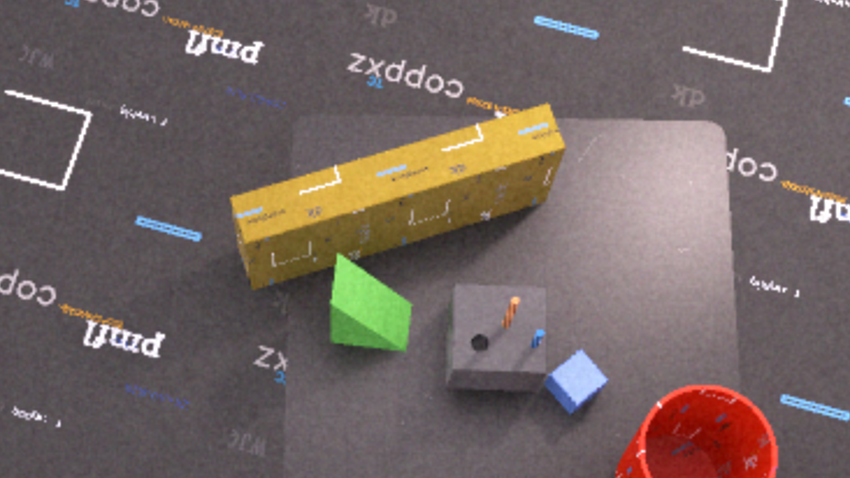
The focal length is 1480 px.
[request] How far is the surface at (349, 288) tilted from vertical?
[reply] about 31°
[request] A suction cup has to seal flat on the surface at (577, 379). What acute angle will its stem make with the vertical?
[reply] about 1°
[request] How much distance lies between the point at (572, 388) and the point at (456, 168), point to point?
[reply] about 20 cm
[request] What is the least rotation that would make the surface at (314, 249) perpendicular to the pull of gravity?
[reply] about 90°
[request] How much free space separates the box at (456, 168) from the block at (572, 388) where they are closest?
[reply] about 14 cm
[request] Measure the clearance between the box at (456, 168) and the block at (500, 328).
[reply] about 6 cm
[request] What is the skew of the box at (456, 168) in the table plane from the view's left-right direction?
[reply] about 19°
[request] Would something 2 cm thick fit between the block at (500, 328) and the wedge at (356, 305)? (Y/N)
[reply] Y
